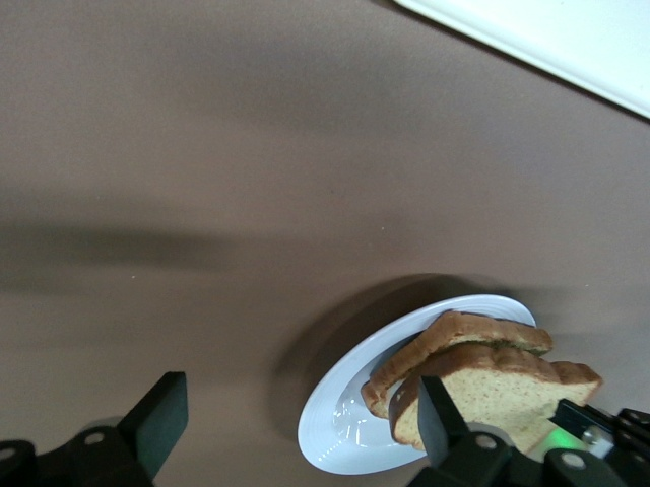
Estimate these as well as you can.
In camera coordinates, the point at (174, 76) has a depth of 17.0 cm.
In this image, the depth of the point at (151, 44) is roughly 16.1 cm.
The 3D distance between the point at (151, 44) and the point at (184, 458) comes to 30.8 cm.
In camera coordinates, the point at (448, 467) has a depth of 9.3 cm.
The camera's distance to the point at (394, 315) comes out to 31.0 cm.
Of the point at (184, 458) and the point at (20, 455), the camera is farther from the point at (184, 458).
